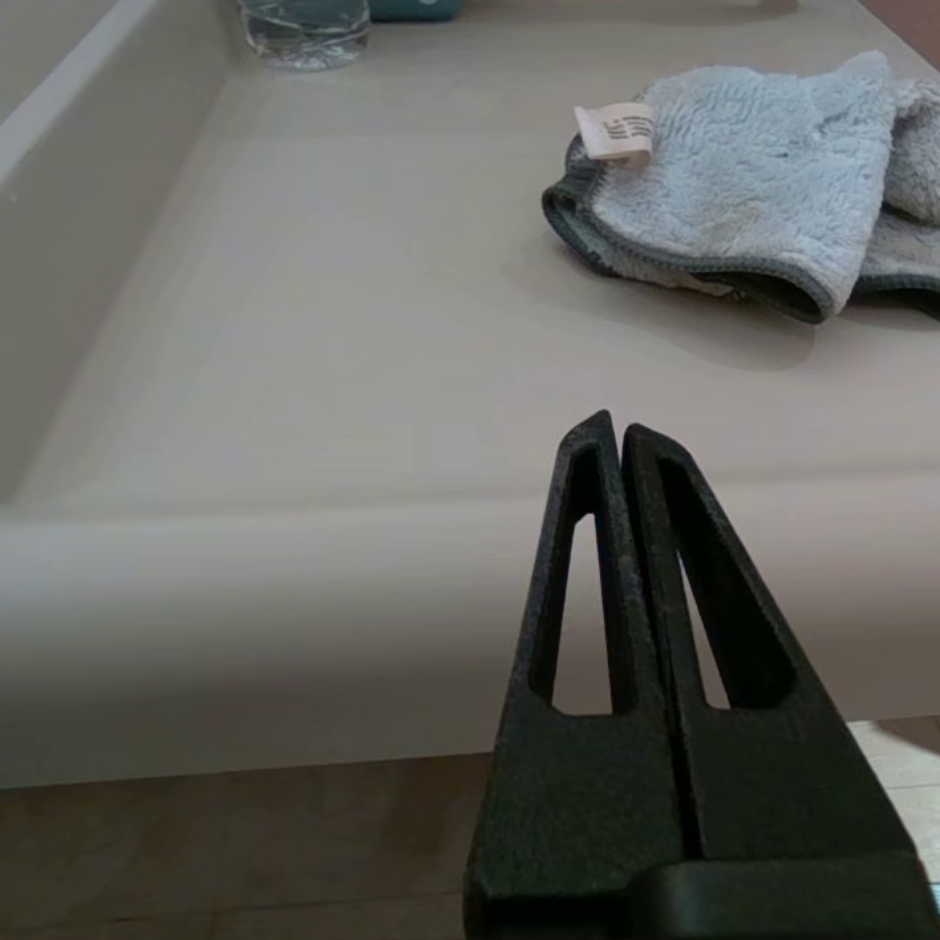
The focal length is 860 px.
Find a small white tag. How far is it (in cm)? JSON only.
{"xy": [615, 134], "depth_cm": 26.7}
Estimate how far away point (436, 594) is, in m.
0.205
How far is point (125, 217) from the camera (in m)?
0.294
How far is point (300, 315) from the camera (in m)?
0.281
